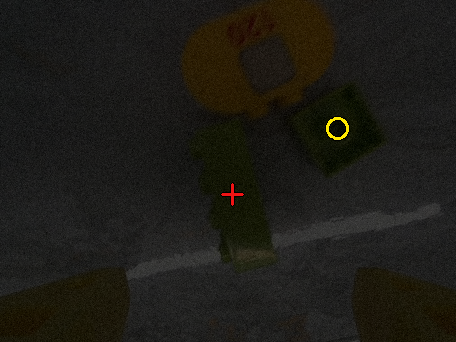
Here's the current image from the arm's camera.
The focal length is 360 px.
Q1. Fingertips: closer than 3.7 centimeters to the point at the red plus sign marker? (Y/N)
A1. N.

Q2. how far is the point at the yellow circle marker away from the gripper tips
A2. 9 centimeters.

